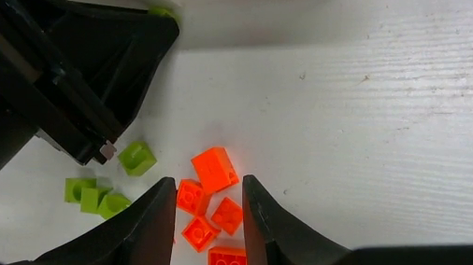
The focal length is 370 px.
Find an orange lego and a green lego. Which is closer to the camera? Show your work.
Orange lego: pixel (216, 173), depth ≈ 20.0 cm
Green lego: pixel (137, 159), depth ≈ 22.6 cm
Comparison: 20.0 < 22.6
Closer: orange lego
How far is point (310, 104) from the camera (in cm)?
19.7
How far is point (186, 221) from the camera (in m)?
0.222
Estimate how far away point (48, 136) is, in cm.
15.3
